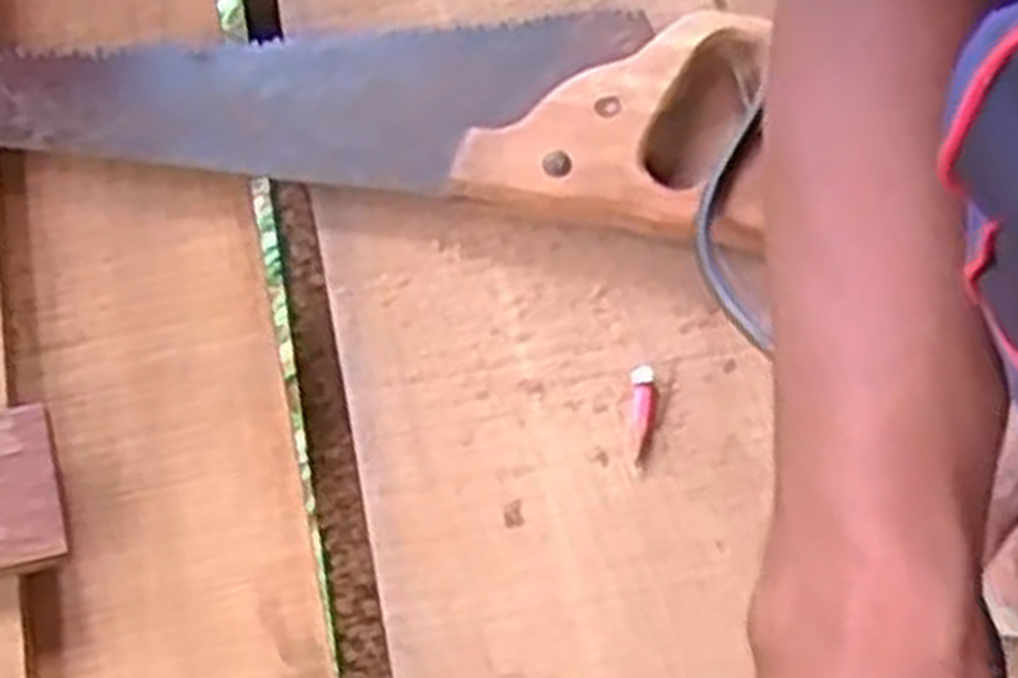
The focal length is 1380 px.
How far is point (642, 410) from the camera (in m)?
0.550
